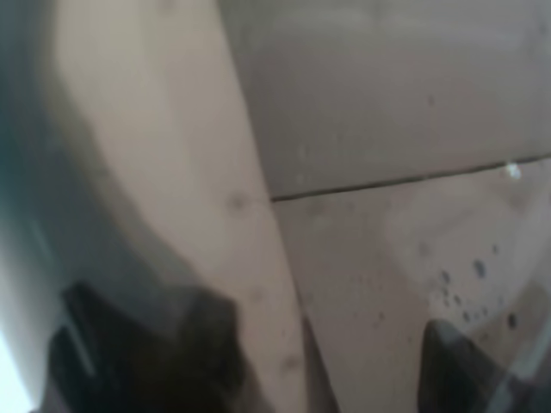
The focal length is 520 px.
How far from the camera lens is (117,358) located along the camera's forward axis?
99mm

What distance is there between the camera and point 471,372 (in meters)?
0.093

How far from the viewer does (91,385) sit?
91 mm

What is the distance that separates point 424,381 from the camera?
11.7cm

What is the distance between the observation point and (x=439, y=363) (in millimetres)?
104
